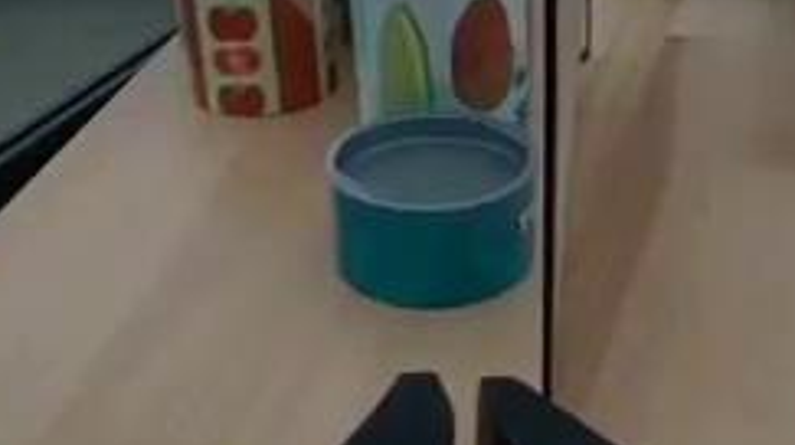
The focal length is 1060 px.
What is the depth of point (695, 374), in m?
0.350
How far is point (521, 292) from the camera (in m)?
0.317
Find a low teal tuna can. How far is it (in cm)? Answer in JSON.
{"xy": [430, 214], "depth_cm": 29.9}
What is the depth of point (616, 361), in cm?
35.9
